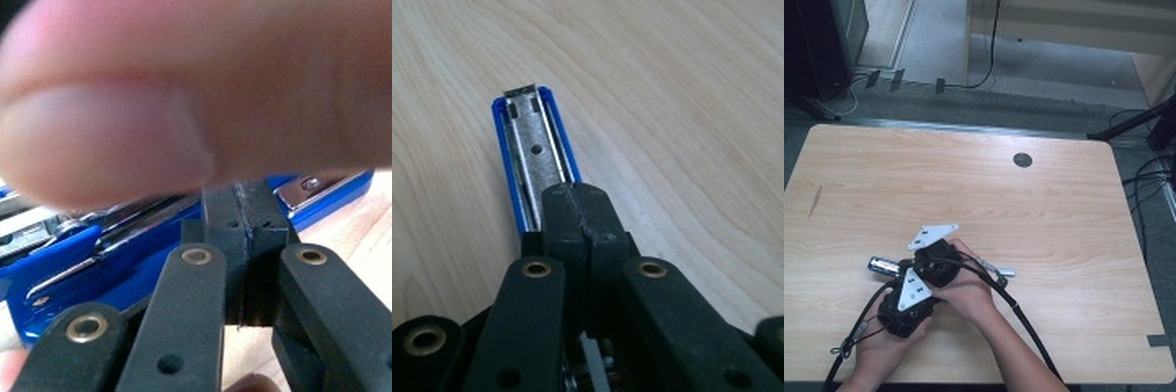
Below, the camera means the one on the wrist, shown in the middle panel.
**Question:** Who's closer to the camera, the surface at (495, 43) or the surface at (748, 330)?
**Answer:** the surface at (748, 330)

**Question:** Next, the distance between the surface at (497, 232) and the surface at (404, 66). (Unit: cm)
**Answer:** approx. 13.4 centimeters

**Question:** For this image, is the camera closer to the surface at (745, 23) or not, when compared with the surface at (601, 178)?
**Answer:** nope

**Question:** The surface at (404, 66) or the surface at (667, 227), farther from camera?
**Answer:** the surface at (404, 66)

**Question:** How much is the distance from the surface at (667, 227) to the surface at (745, 23)? (Unit: cm)
**Answer:** approx. 13.9 centimeters

**Question:** Need depth of the surface at (497, 232) from the camera. (Unit: cm)
**Answer:** approx. 15.0 centimeters

**Question:** Please estimate how far the surface at (601, 178) lies from the surface at (495, 43). (Unit: cm)
**Answer:** approx. 11.8 centimeters

